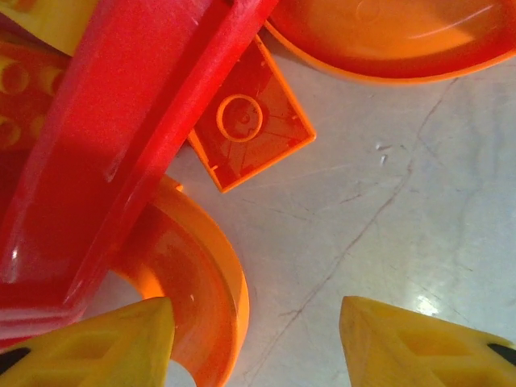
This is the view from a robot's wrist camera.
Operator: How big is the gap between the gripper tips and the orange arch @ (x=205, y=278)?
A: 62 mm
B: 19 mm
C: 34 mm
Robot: B
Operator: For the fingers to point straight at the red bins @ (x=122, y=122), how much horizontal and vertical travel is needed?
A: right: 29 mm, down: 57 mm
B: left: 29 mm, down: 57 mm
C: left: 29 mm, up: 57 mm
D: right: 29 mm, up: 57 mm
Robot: C
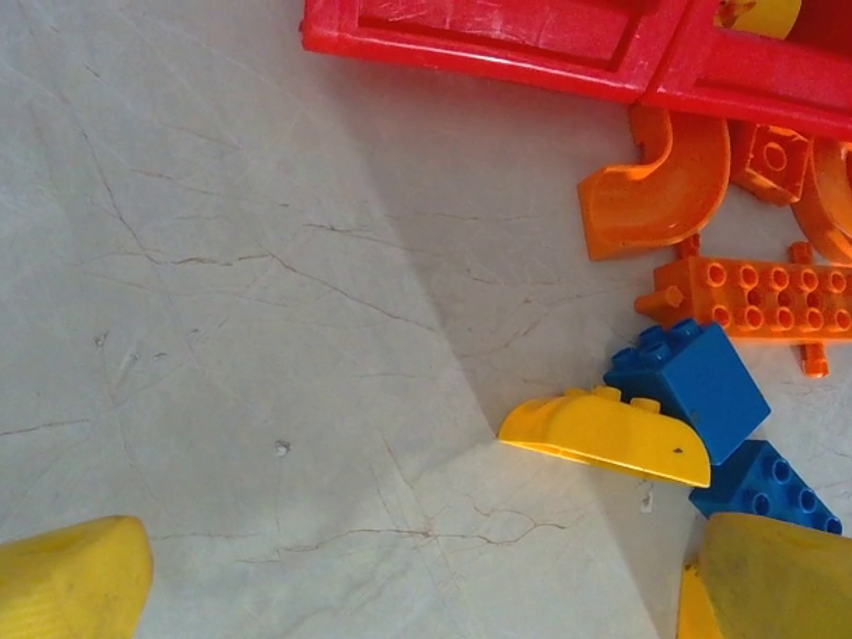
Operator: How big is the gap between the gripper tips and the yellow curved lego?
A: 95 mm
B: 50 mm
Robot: A
